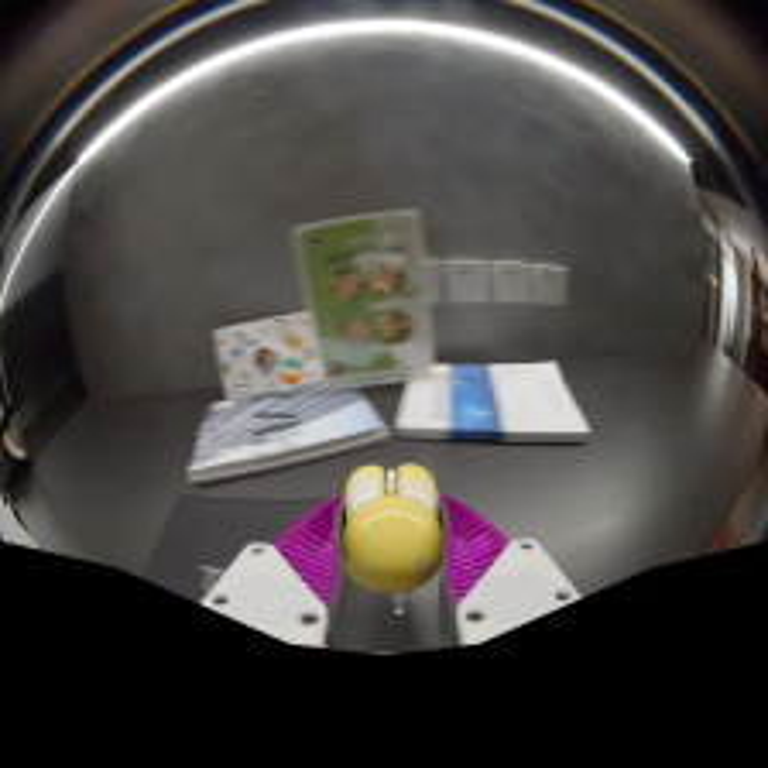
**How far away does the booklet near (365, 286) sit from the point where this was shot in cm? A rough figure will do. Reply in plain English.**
The camera is 50 cm from the booklet near (365, 286).

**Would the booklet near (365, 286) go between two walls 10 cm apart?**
nope

